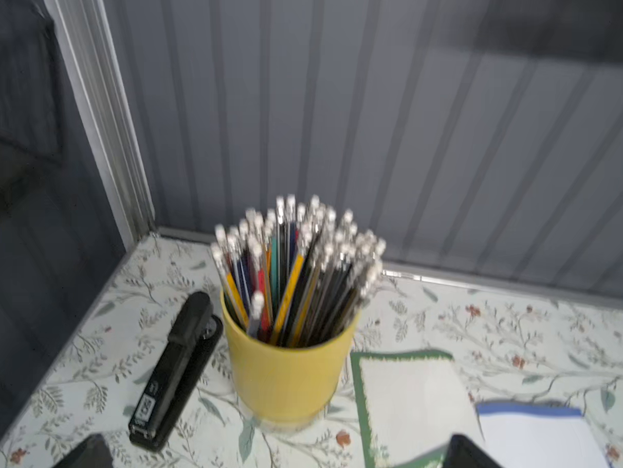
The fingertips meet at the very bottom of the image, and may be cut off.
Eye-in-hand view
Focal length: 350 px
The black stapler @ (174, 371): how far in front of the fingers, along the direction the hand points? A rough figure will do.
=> Approximately 0.20 m.
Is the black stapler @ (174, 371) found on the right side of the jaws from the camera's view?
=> no
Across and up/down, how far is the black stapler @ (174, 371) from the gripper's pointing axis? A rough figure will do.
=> 0.10 m to the left, then 0.17 m down.
